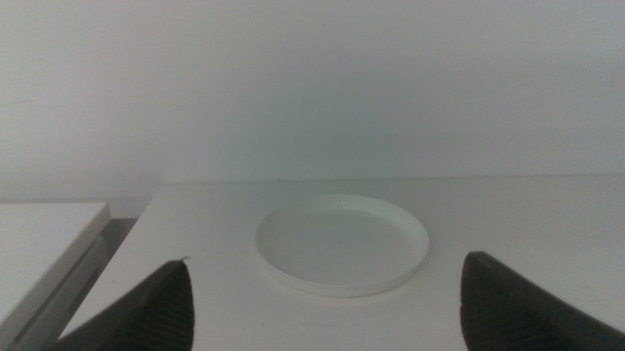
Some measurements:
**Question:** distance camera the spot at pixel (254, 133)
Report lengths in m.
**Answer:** 0.616

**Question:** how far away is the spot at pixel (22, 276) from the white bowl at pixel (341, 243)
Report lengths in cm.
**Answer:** 31.7

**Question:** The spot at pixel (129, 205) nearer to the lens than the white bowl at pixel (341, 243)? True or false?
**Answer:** false

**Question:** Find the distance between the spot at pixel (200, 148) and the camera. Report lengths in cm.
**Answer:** 62.3

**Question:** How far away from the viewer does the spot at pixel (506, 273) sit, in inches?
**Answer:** 4.0

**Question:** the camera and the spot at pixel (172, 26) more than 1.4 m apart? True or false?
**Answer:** false

